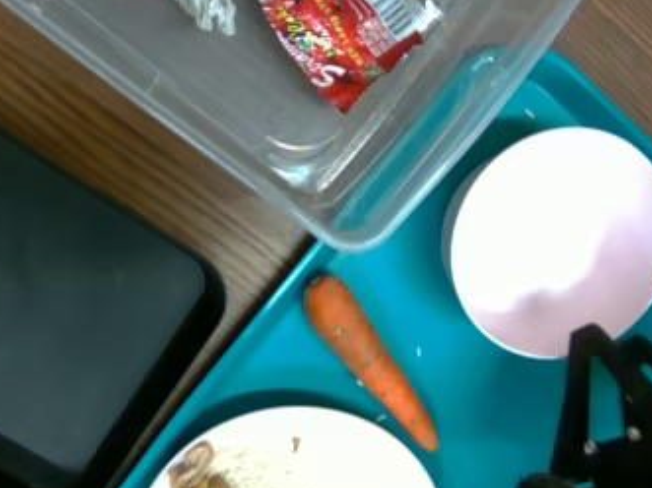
The depth of pixel (396, 339) is 38.2cm.
The camera depth at pixel (351, 286) is 37.2cm.
Between pixel (645, 463) and pixel (522, 272), the lens is nearest to pixel (645, 463).
